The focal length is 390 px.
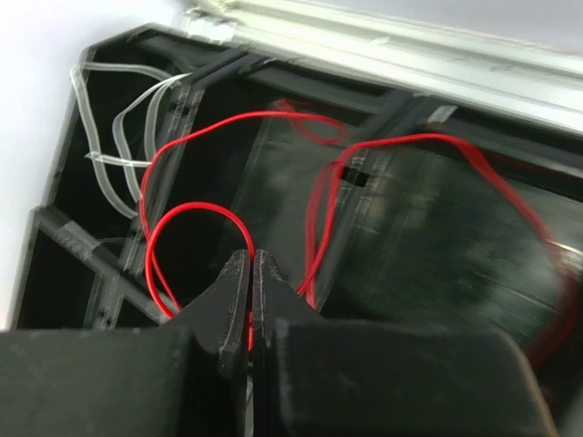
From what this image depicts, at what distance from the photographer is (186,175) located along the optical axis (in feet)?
0.901

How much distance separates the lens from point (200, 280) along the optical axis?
0.305 meters

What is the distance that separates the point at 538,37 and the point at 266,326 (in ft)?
0.917

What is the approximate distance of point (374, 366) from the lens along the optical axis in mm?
33

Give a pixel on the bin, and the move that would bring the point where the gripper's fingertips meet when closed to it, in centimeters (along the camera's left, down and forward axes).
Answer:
(77, 246), offset (14.5, 0.5, 13.1)

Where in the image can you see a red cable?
(196, 206)

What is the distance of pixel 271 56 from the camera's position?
267mm

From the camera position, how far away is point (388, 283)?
0.858 feet

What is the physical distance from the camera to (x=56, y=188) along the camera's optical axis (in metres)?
0.320

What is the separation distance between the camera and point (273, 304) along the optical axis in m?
0.093

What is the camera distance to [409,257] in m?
0.256

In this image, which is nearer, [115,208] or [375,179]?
[375,179]

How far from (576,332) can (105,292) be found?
28.0 cm

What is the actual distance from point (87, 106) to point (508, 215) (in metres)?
0.314

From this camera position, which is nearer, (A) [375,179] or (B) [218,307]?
(B) [218,307]

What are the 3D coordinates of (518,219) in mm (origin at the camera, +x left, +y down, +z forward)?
(-126, 1, 232)

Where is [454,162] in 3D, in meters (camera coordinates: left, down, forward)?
(-0.097, -0.034, 0.247)

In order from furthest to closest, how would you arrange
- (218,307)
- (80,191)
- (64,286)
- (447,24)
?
(64,286) > (80,191) > (447,24) > (218,307)

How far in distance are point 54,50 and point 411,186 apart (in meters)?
0.294
